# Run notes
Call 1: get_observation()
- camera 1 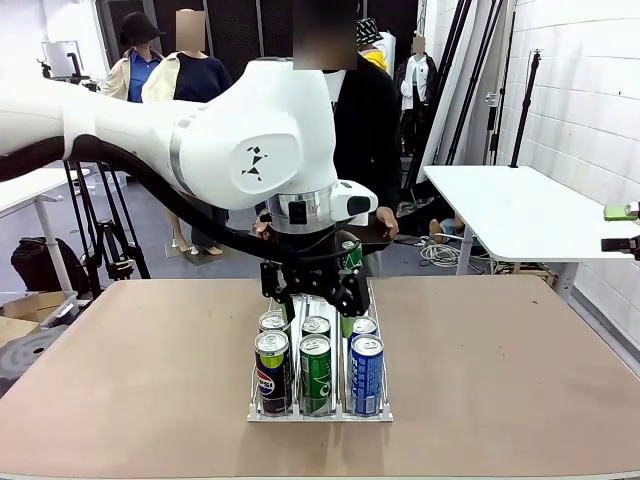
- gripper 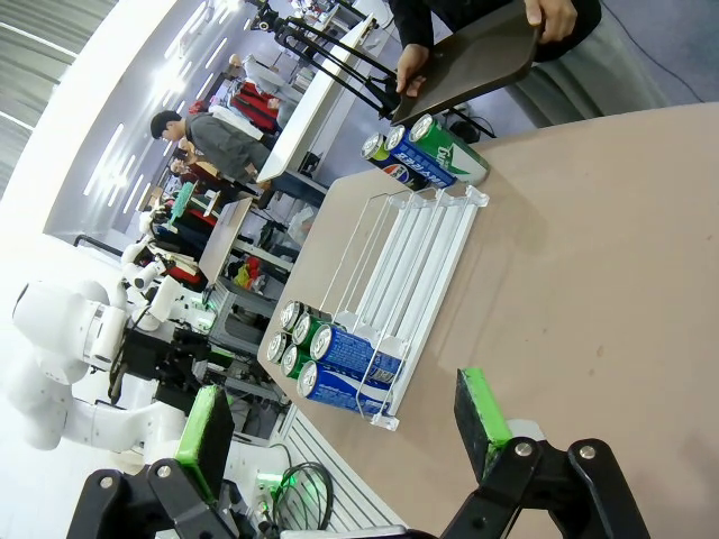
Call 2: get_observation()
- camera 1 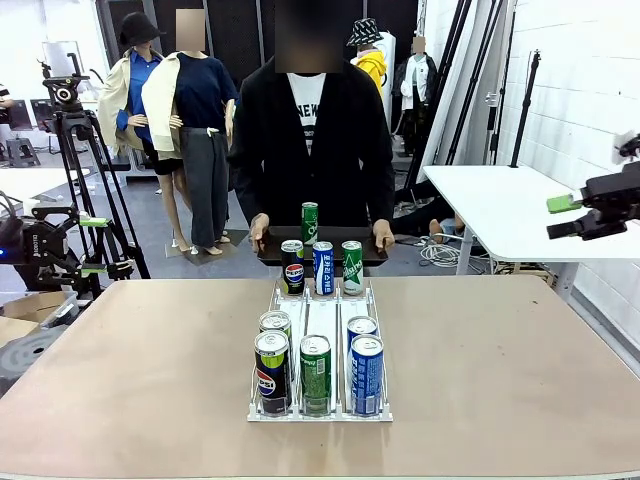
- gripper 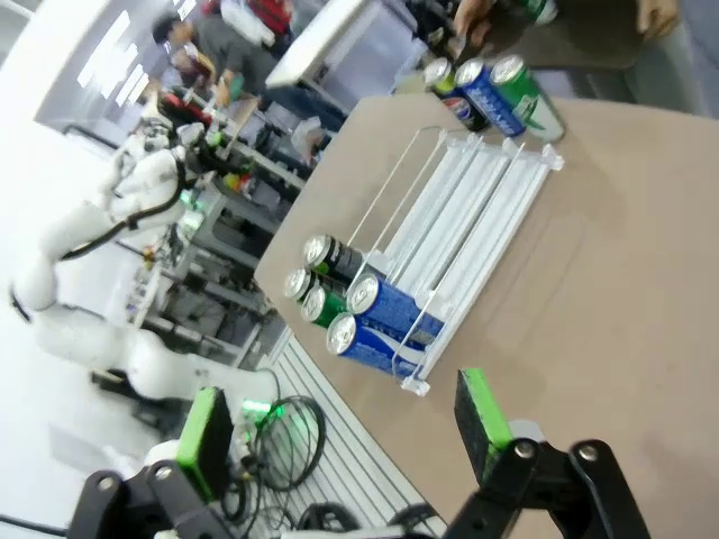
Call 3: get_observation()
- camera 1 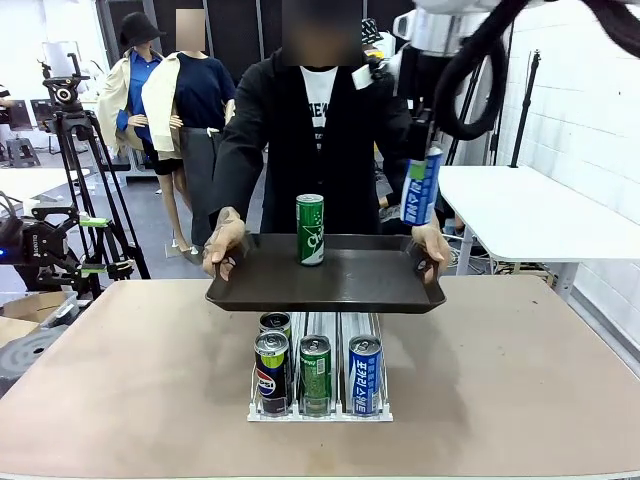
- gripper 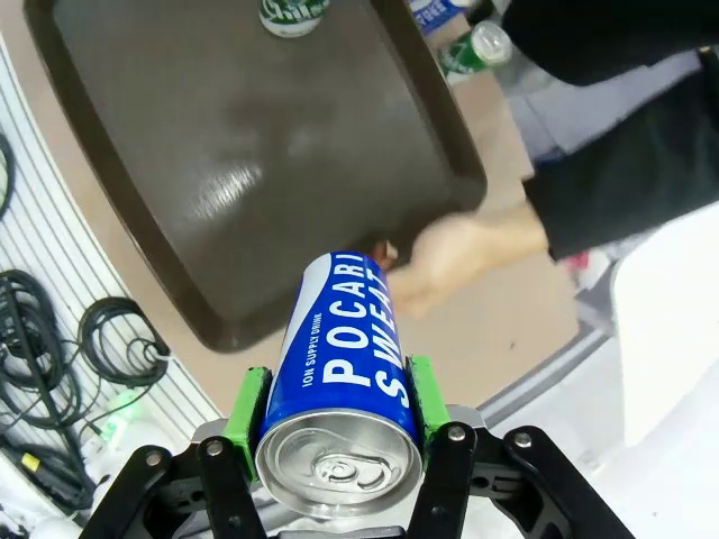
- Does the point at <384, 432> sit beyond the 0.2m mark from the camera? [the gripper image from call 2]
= Yes.
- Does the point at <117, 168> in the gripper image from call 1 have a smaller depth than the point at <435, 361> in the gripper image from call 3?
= No.
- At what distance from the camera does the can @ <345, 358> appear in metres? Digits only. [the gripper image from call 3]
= 0.12
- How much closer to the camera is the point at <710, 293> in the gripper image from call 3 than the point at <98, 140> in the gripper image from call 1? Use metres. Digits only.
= 2.70
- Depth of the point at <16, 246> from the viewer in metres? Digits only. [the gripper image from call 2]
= 2.24
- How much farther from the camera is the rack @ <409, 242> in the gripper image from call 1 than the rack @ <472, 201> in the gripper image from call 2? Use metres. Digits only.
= 0.13
